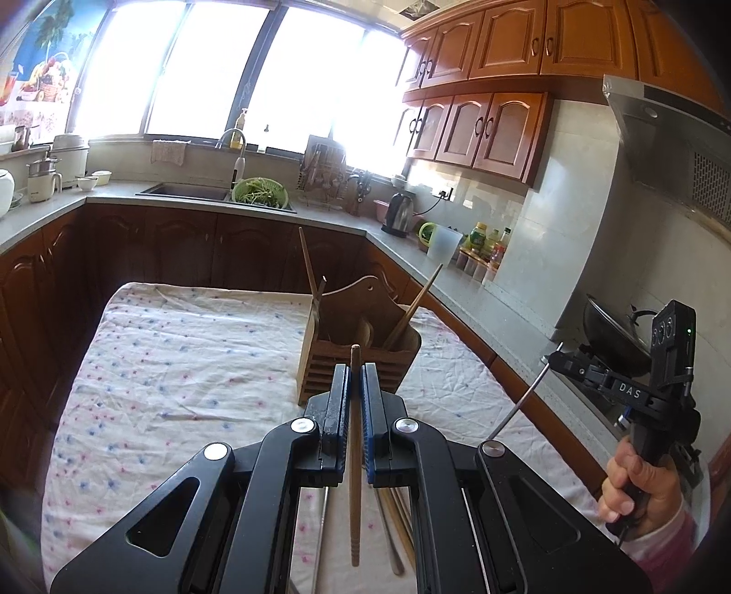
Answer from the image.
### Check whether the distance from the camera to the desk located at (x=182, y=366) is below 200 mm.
no

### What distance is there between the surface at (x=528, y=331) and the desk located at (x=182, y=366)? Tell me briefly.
About 904 mm.

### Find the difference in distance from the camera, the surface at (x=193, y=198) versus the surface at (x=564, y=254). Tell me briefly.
320 mm farther.

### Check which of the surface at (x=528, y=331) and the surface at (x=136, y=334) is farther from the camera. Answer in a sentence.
The surface at (x=528, y=331) is more distant.

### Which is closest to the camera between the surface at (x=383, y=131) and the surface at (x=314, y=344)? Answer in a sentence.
The surface at (x=314, y=344) is closer.

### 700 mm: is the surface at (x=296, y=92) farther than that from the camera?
yes

